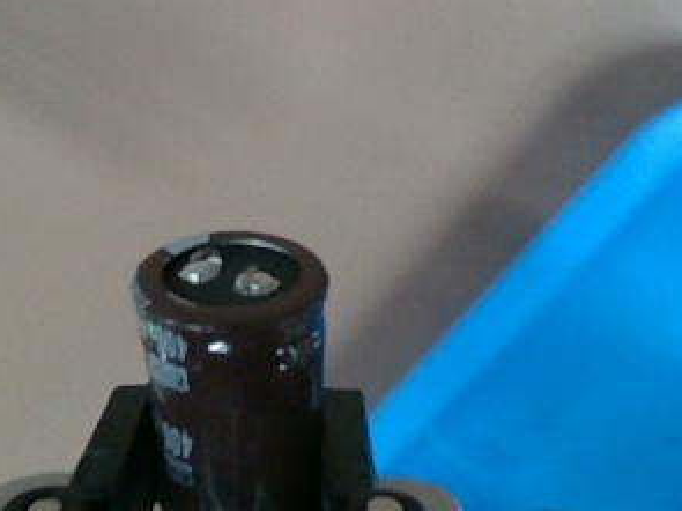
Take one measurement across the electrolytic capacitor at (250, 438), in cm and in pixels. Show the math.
Actual span ≈ 2.5 cm
Endpoints: (158, 438), (320, 438)
Apparent span = 320 − 158 = 162 px
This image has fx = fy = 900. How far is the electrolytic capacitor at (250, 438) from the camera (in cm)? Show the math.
Depth = focal length × actual span ÷ apparent span = 900 × 2.5 ÷ 162 = 13.9 cm
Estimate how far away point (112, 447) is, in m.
0.14
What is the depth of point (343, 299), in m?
0.30
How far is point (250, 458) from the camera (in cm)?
13.1
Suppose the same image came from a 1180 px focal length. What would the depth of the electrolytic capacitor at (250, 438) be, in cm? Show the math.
Depth = focal length × actual span ÷ apparent span = 1180 × 2.5 ÷ 162 = 18.2 cm
